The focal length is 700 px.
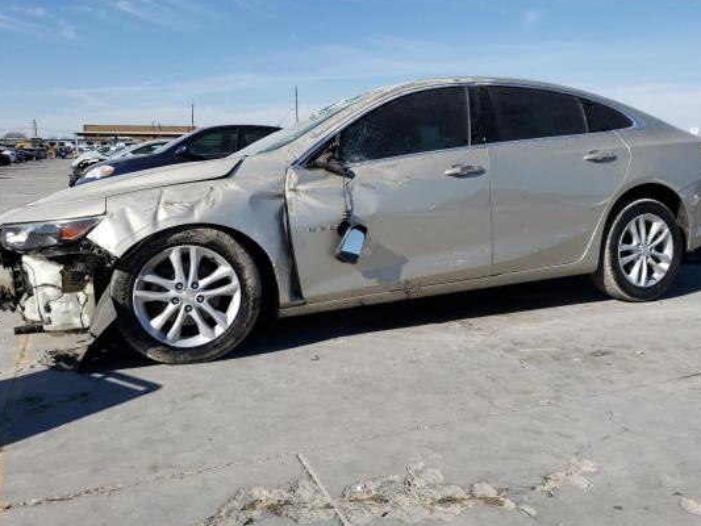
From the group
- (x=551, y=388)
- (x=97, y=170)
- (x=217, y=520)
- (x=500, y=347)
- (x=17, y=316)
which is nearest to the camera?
(x=217, y=520)

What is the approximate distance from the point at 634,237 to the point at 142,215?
3.34 metres

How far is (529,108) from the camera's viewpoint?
475 centimetres

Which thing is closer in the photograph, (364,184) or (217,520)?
(217,520)

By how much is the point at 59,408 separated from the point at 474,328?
2.50 metres

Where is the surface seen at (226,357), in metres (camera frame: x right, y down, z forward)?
(-0.71, 0.54, 4.07)

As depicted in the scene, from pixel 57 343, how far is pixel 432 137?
2707mm

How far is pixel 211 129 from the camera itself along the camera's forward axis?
35.5 ft

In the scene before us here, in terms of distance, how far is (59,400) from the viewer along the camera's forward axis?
3457 mm

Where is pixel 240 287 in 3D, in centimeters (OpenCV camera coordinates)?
(-62, 14, 397)

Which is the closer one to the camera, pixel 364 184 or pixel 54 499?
pixel 54 499

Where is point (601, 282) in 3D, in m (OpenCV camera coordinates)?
(1.83, 0.14, 5.03)

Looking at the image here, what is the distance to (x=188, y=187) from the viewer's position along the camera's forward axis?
3.96 meters

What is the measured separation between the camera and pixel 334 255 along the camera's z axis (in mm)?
4114

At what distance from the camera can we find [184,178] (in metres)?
4.03

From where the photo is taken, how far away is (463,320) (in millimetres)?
4770

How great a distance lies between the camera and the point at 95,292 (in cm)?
389

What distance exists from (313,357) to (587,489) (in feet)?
6.31

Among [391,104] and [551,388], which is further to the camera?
[391,104]

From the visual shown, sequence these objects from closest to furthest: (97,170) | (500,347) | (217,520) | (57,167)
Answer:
(217,520) → (500,347) → (97,170) → (57,167)

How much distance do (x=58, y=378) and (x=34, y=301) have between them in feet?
1.66

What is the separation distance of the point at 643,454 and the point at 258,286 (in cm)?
219

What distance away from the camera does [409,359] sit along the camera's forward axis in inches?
154
